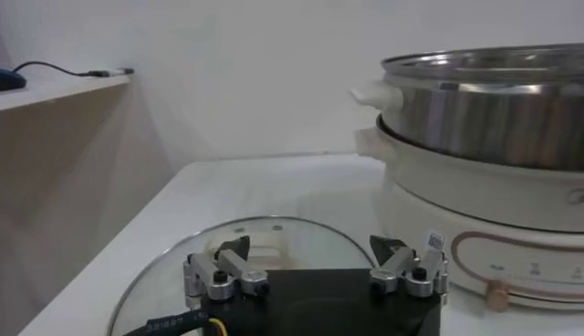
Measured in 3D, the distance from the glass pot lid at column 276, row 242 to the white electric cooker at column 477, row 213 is 0.189 m.
